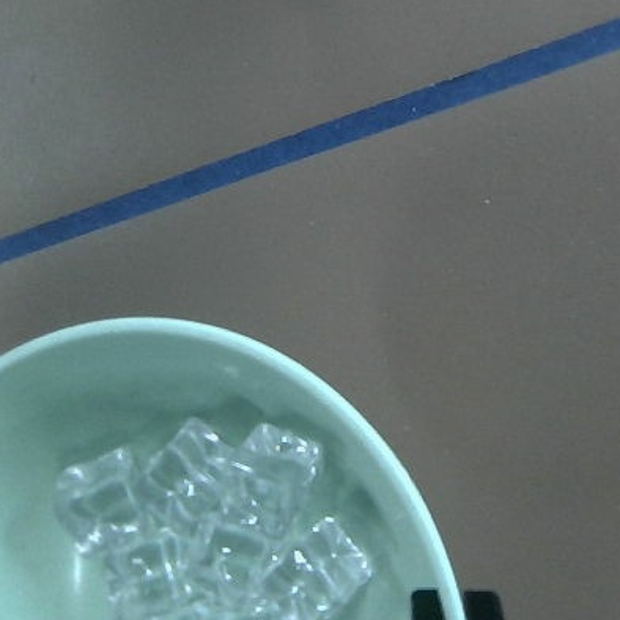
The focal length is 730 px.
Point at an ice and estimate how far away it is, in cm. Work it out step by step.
Position in the image: (99, 512)
Opposite edges: (85, 462), (118, 544)
Size in the image = √((118 − 85)² + (544 − 462)²) = 88 px
Actual size ≈ 2.4 cm
Distance = focal length × actual size / size in the image = 730 × 2.4 / 88 = 19.9 cm
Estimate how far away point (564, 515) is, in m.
0.230
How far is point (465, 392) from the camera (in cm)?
24.2
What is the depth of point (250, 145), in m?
0.272
